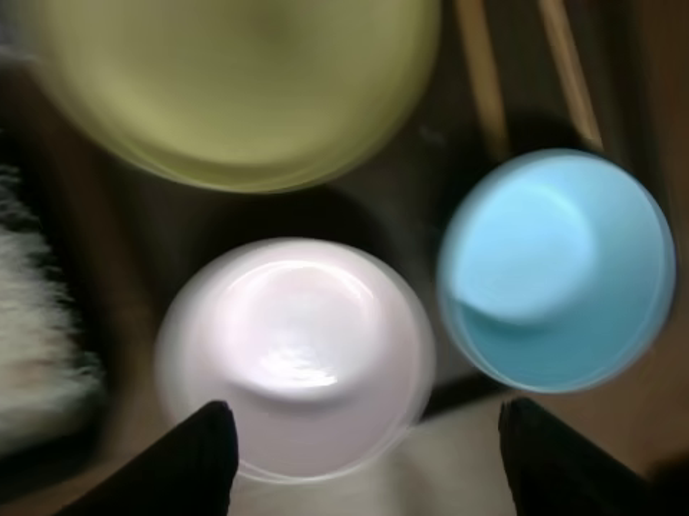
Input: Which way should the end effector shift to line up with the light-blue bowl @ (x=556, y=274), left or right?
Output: With respect to the fingers, the light-blue bowl is located on the right.
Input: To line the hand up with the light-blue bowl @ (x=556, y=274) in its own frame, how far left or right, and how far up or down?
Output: To center the light-blue bowl @ (x=556, y=274) on the tool axis, the gripper moves 11.6 cm to the right and 6.0 cm down.
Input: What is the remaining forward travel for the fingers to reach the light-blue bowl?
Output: Along the tool axis, the light-blue bowl sits beyond the tool tip by 17.7 cm.
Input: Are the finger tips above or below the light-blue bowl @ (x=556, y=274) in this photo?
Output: The finger tips appear below the light-blue bowl @ (x=556, y=274) in the photo.
